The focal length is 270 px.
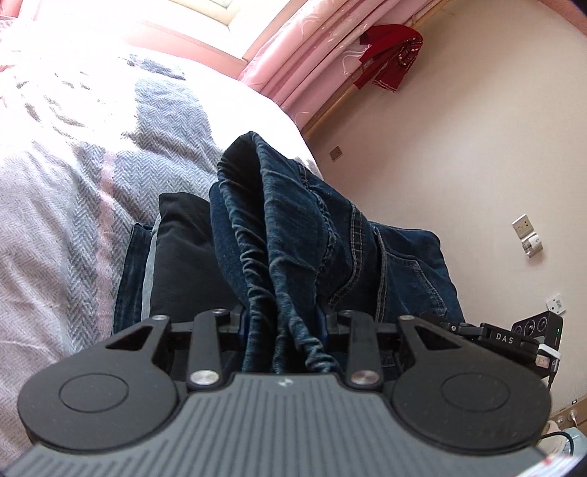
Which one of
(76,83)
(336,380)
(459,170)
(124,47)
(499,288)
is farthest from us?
(459,170)

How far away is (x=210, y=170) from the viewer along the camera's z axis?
1.624 feet

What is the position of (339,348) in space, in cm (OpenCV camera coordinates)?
(1.9, 4.2, 8.9)

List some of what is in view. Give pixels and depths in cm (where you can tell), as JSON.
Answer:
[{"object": "bed", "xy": [66, 228], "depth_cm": 26.3}, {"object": "jeans", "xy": [294, 228]}]

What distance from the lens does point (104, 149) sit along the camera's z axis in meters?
0.36

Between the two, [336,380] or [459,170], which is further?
[459,170]

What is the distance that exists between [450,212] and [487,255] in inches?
11.33

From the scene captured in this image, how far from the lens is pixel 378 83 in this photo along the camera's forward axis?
135.9cm

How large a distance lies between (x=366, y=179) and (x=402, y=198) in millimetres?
276

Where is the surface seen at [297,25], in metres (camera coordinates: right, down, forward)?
(0.053, -0.995, 1.048)

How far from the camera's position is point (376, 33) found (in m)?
1.12

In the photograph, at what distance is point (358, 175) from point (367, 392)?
1674 mm

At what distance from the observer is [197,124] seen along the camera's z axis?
1.715ft

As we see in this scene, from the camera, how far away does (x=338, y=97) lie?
1.48 m

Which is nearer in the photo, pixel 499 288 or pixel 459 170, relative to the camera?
pixel 499 288

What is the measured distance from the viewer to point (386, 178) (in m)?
1.48

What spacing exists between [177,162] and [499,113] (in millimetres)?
1419

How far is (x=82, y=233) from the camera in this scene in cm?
27.6
